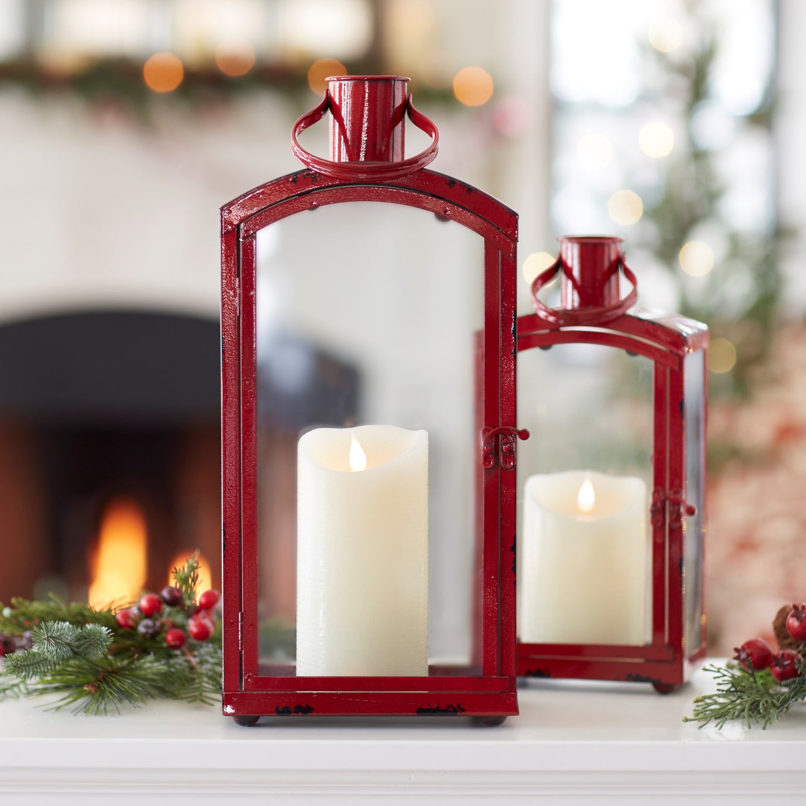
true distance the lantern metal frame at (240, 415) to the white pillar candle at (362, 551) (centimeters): 10.7
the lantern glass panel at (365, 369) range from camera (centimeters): 93.5
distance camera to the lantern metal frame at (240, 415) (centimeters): 84.4
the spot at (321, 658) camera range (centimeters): 84.8
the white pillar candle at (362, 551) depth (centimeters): 84.1
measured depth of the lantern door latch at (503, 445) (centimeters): 84.1
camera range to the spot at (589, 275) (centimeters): 94.8
